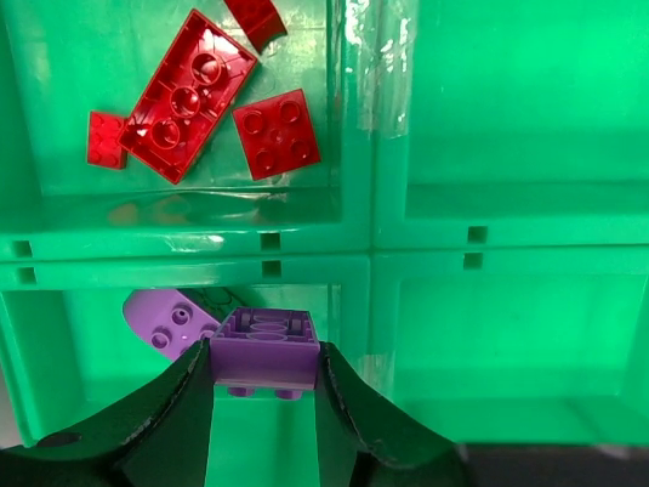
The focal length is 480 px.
For the purple lego near 260,346, the stationary target, which direction must the green tray near 15,72 be moved horizontally in the image?
right
Which vertical direction in the frame gets the purple lego near 260,346 over to the green tray near 15,72?
up
Moving the green tray near 15,72 so it sits at the purple lego near 260,346: farther from the camera, or closer to the camera?
closer
